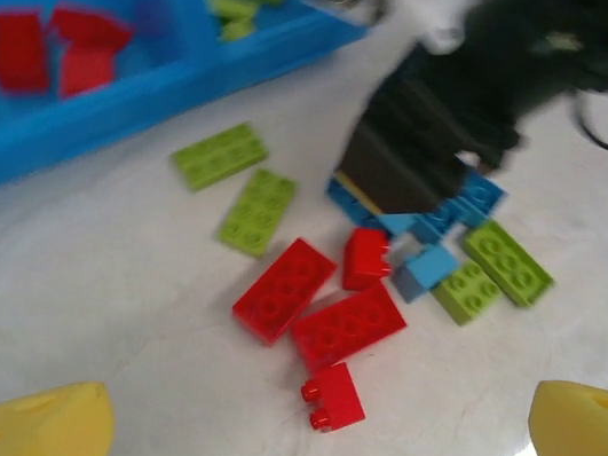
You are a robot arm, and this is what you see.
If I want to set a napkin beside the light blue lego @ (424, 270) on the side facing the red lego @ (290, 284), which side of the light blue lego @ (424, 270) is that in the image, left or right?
left

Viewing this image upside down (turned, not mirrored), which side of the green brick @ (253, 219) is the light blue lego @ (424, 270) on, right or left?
left

